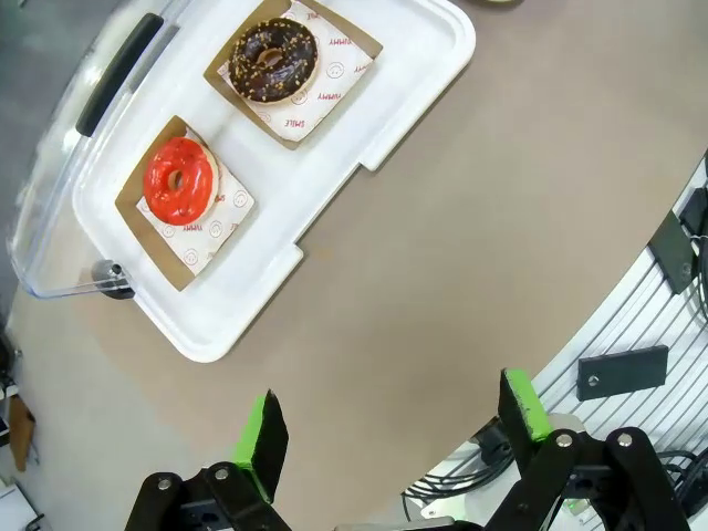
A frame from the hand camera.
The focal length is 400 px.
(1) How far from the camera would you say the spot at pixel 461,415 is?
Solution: 382 millimeters
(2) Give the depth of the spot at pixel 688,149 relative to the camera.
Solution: 304 millimeters
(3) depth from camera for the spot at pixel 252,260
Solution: 404 millimeters
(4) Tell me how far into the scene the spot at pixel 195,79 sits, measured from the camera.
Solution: 397 millimeters
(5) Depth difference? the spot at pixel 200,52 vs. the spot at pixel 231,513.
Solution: 315 millimeters
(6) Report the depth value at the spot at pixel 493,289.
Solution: 364 millimeters
